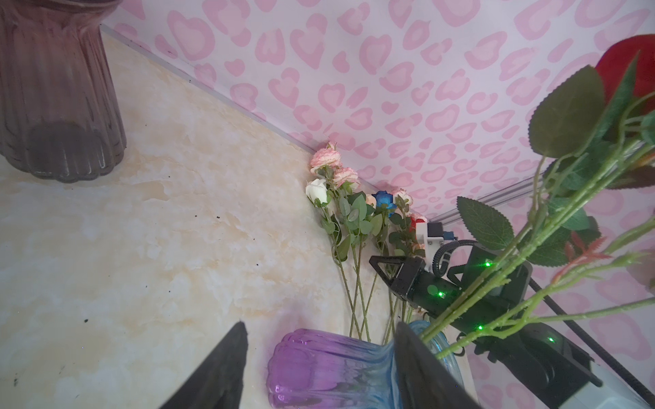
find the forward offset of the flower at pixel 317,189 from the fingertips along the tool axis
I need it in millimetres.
375
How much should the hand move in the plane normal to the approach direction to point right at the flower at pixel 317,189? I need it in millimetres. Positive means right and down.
(2, 99)
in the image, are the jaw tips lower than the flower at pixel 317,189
yes
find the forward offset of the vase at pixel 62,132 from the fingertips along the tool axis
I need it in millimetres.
164
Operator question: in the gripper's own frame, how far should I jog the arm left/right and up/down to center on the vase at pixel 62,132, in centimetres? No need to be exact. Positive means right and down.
(-24, -5)
